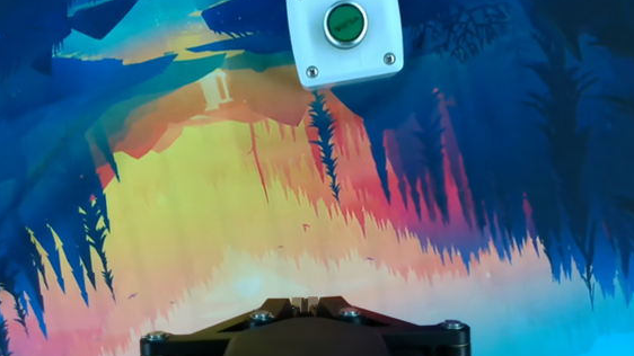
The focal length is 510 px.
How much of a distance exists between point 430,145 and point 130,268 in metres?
0.274

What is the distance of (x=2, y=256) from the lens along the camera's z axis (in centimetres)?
43.6

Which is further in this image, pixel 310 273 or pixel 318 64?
pixel 310 273

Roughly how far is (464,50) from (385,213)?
14.6cm

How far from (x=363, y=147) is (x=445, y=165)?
0.223ft

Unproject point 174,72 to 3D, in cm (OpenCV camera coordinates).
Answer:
(-11.7, -8.6, 41.6)

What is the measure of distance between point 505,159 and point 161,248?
0.970ft

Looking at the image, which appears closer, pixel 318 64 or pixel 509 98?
pixel 318 64

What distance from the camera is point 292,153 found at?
42.1cm

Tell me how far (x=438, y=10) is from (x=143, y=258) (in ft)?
1.042

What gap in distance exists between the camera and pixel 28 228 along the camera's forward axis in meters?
0.433

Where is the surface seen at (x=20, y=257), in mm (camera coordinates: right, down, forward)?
(-254, 68, 436)

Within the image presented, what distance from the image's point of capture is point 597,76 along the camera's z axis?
40.9cm

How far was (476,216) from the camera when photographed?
16.67 inches

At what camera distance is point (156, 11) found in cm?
41.2

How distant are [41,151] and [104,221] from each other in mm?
78

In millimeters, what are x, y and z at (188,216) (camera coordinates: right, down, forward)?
(-108, 33, 429)

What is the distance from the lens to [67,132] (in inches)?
16.67

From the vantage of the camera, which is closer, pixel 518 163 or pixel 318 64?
pixel 318 64

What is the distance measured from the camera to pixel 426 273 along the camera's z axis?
430 mm

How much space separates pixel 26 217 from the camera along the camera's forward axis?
432 mm
